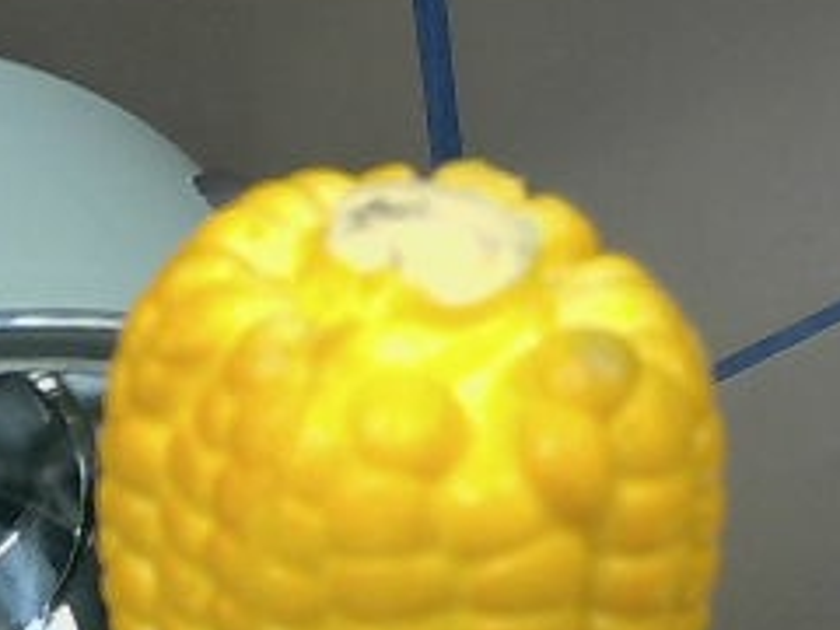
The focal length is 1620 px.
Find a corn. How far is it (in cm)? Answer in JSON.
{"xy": [418, 439], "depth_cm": 10.6}
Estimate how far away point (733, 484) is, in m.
0.613
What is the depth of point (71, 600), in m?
0.414
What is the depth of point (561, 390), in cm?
10.8
